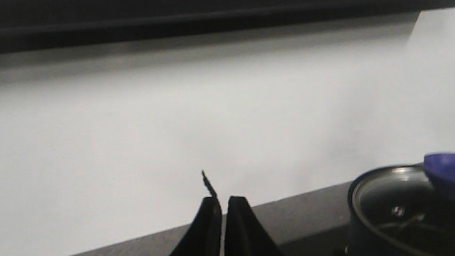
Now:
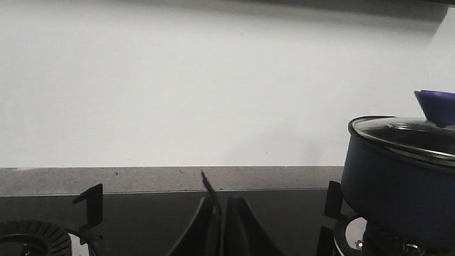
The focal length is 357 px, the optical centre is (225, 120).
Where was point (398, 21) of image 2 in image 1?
[372, 30]
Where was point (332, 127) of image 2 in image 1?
[318, 152]
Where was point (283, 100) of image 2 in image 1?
[262, 138]
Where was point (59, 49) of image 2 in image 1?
out of view
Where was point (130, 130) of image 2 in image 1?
[99, 210]
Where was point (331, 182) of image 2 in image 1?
[333, 250]
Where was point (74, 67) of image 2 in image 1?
[17, 162]
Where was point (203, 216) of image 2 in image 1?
on the gripper
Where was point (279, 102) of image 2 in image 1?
[259, 141]
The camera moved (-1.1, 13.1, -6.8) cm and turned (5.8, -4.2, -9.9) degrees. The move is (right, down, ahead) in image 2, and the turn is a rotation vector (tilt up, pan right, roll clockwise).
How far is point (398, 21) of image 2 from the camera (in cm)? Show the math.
In image 1: (372, 30)
Lens distortion: small
Without the rotation = (372, 30) rotated by (-5.8, 4.2, 9.9) degrees = (411, 94)
Shift in y = 94 - 21 = 73 px
Pixels from centre = 94 - 120 = -26 px
Depth = (focal length * move down - pixels from centre * move ahead) / shift = (357 * 13.1 - (-26) * (-6.8)) / 73 = (4676.7 - 176.8) / 73 = 4499.9 / 73 = 61.6 cm
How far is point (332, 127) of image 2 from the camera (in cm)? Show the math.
In image 1: (318, 152)
Lens distortion: small
Without the rotation = (318, 152) rotated by (-5.8, 4.2, 9.9) degrees = (338, 208)
Shift in y = 208 - 127 = 81 px
Pixels from centre = 208 - 120 = 88 px
Depth = (focal length * move down - pixels from centre * move ahead) / shift = (357 * 13.1 - 88 * (-6.8)) / 81 = (4676.7 - (-598.4)) / 81 = 5275.1 / 81 = 65.1 cm
